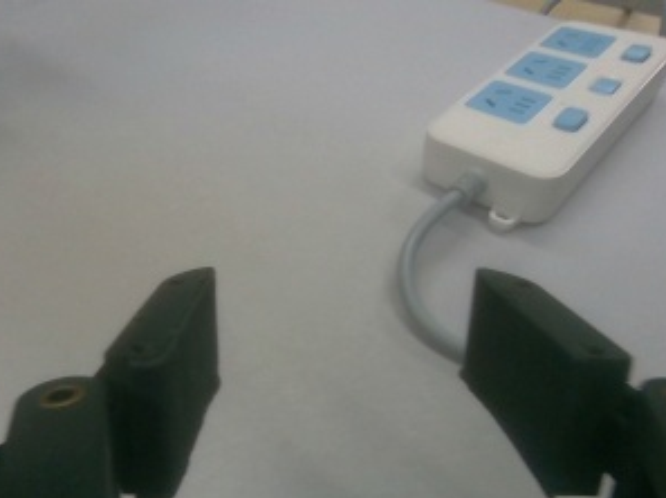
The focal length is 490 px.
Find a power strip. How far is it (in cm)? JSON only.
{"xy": [525, 133], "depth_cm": 23.3}
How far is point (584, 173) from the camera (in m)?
0.240
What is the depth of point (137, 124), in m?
0.317
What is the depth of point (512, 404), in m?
0.085
